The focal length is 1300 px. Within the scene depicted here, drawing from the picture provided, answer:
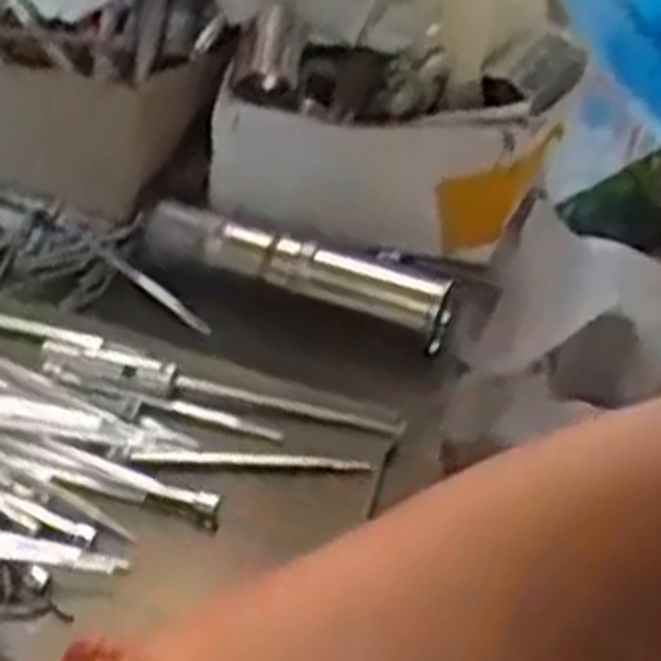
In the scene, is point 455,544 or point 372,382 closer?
point 455,544

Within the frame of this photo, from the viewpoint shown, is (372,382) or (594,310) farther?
(594,310)

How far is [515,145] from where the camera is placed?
51.9cm

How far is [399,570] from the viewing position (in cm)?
33.9

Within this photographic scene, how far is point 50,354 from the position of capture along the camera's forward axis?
1.541ft

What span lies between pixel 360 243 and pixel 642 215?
0.622 meters

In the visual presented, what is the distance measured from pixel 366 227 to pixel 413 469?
122mm

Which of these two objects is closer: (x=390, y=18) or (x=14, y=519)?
(x=14, y=519)

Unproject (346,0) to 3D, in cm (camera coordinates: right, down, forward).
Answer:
(0.6, -13.1, 53.2)

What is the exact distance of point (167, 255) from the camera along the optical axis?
512 mm

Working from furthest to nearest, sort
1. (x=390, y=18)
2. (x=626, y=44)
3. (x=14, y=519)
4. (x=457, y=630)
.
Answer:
(x=626, y=44) → (x=390, y=18) → (x=14, y=519) → (x=457, y=630)

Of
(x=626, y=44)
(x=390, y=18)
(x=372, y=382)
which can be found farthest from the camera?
(x=626, y=44)

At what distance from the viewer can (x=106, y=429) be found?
44.3cm

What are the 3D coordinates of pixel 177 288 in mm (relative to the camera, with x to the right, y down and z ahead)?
(-60, -16, 511)

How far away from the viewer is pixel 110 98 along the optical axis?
0.501 metres

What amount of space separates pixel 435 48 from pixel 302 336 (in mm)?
139

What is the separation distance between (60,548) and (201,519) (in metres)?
0.048

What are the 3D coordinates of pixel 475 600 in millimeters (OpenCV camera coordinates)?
(37, 70, 335)

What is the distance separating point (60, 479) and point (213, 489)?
0.051m

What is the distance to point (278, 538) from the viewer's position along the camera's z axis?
1.397 ft

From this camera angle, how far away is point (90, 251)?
20.48 inches

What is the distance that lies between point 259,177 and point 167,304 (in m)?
0.064

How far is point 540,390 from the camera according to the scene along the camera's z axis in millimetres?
1003
